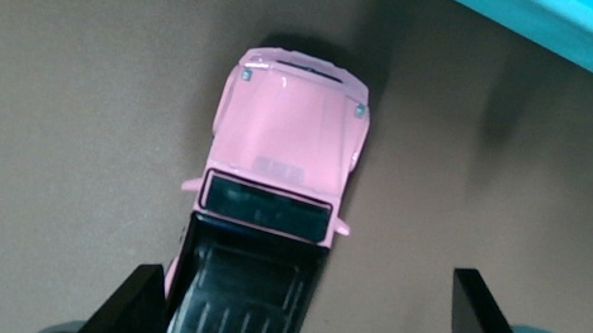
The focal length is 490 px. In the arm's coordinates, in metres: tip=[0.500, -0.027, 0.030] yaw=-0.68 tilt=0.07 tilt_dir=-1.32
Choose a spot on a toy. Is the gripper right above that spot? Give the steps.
Toy: pixel (280, 175)
Going straight down, the gripper lands at: (313, 277)
Gap right in the picture ≈ -0.010 m
Gap up in the picture ≈ 0.036 m
Picture right, in the arm's axes = (cos(yaw), sin(yaw)) = (cos(-0.68), sin(-0.68)) = (0.778, -0.629)
Picture up, in the arm's axes = (-sin(yaw), cos(yaw)) = (0.629, 0.778)
Move = gap right × picture right + gap up × picture up = -0.010 × (0.778, -0.629) + 0.036 × (0.629, 0.778) = (0.015, 0.034) m
Target = tip + move = (0.500, -0.027) + (0.015, 0.034) = (0.515, 0.007) m
Length of the move = √(0.015² + 0.034²) = 0.037 m
Lined up (within 0.02 m)? 0.037 ≥ 0.02, so no
